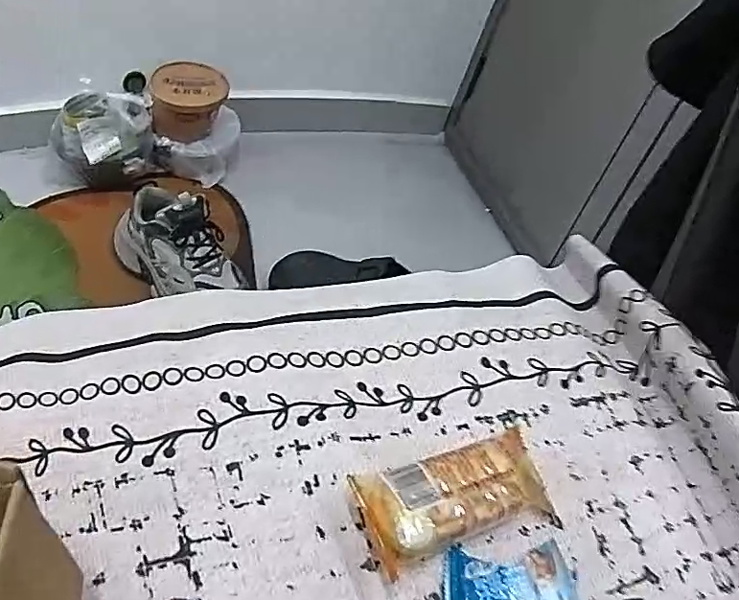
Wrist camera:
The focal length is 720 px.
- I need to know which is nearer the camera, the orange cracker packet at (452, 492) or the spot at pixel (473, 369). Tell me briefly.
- It looks like the orange cracker packet at (452, 492) is nearer.
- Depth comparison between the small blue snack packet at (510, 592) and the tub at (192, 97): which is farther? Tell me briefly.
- The tub.
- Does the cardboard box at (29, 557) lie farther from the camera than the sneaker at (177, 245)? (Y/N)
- N
